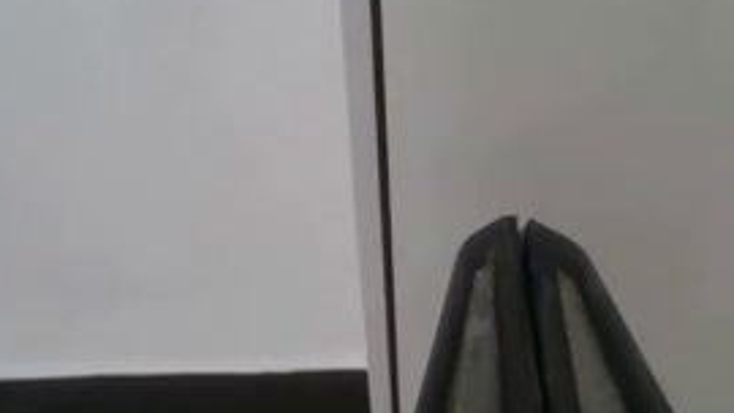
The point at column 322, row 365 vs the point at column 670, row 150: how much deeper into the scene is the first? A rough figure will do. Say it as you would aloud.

four hundred fifteen millimetres

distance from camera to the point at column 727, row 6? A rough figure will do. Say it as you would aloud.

two hundred sixty-seven millimetres

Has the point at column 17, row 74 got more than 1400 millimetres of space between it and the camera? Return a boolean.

false

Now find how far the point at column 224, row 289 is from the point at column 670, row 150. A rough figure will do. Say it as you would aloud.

four hundred thirty-eight millimetres

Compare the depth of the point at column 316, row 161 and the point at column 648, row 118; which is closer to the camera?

the point at column 648, row 118

